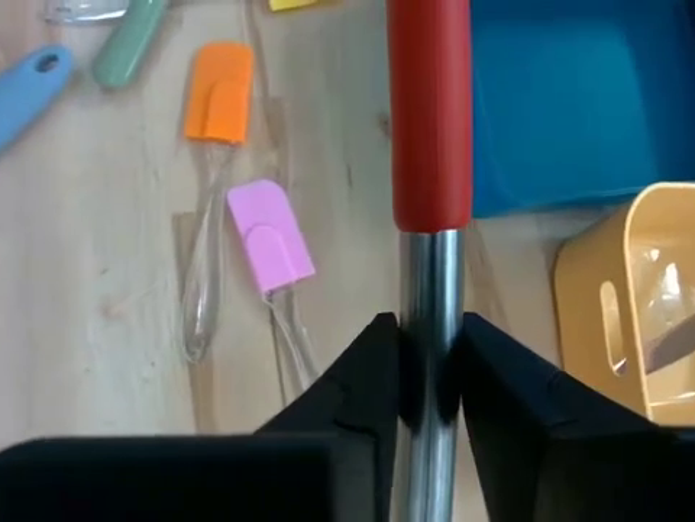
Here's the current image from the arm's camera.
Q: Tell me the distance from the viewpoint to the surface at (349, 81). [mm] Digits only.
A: 289
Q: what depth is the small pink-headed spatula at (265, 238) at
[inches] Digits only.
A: 10.2
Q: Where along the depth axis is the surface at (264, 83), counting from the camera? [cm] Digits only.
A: 27.8
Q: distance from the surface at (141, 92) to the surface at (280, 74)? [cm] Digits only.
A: 7.6
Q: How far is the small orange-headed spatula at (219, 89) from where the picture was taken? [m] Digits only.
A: 0.267
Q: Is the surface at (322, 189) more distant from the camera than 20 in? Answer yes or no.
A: no
